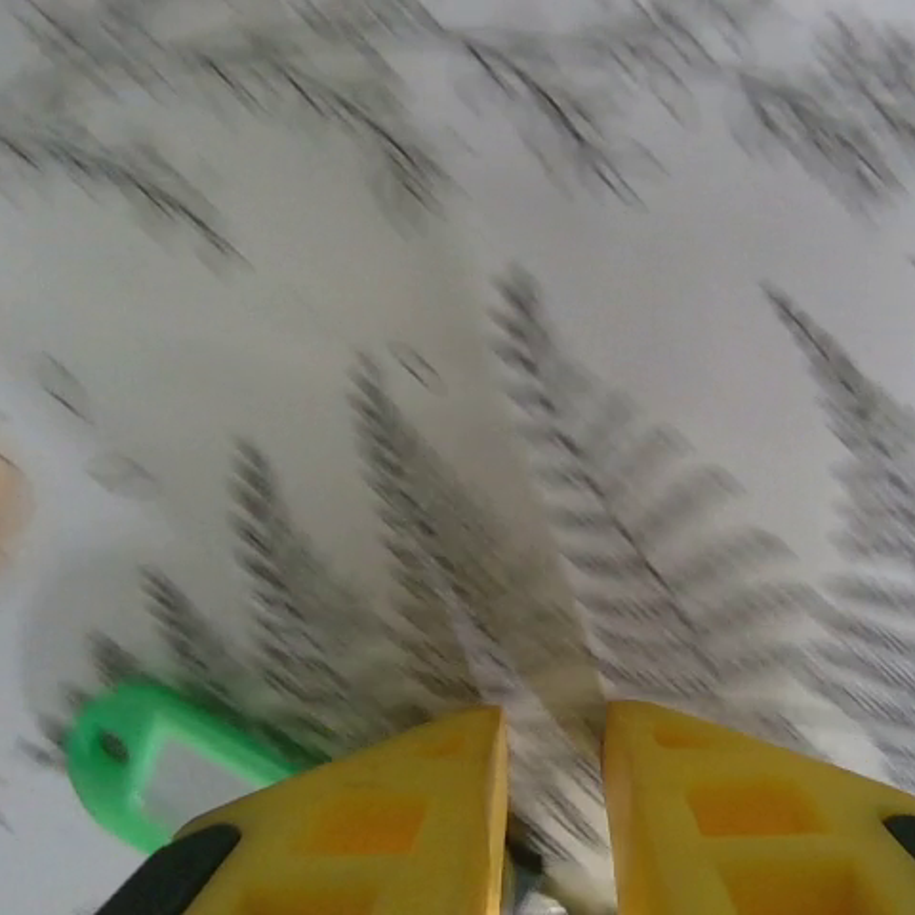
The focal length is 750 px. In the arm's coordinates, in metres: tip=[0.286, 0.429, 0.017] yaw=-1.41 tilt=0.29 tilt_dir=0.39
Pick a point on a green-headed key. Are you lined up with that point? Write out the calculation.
Green-headed key: pixel (142, 753)
Going straight down, the gripper lands at: (560, 739)
Error right in the image: about -0.054 m
Error up in the image: about -0.002 m
Image right, in the arm's axes = (cos(yaw), sin(yaw)) = (cos(-1.41), sin(-1.41)) = (0.160, -0.987)
Image up, in the arm's axes = (-sin(yaw), cos(yaw)) = (0.987, 0.160)
Move = error right * image right + error up * image up = -0.054 * (0.160, -0.987) + (-0.002) * (0.987, 0.160) = (-0.011, 0.053) m
Goal = tip + move = (0.286, 0.429) + (-0.011, 0.053) = (0.275, 0.482) m
Distance to move = sqrt((-0.011)^2 + 0.053^2) = 0.054 m
Lined up (within 0.02 m)? 0.054 >= 0.02, so no
